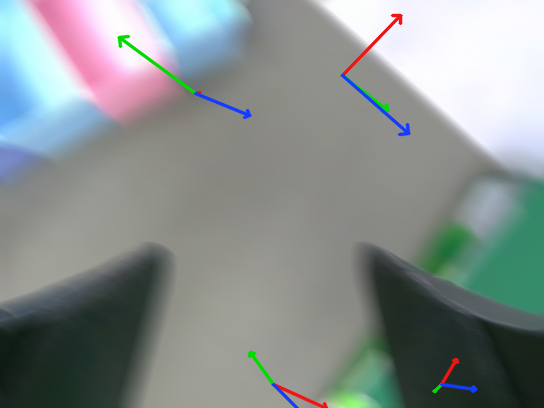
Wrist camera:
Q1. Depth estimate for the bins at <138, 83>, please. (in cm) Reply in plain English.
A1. About 29.1 centimetres.

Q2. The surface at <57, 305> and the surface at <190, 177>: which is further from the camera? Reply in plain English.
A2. I think the surface at <190, 177>.

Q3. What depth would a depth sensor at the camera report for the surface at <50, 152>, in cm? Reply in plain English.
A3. The surface at <50, 152> sits about 32.2 centimetres away.

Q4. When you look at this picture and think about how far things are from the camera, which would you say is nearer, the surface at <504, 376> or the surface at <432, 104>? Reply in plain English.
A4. I'd say the surface at <504, 376>.

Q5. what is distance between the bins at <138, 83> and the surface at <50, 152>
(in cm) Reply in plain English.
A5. Estimated: 11.7 centimetres.

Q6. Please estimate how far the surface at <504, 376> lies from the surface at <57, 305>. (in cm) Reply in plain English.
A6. The distance is about 9.8 centimetres.

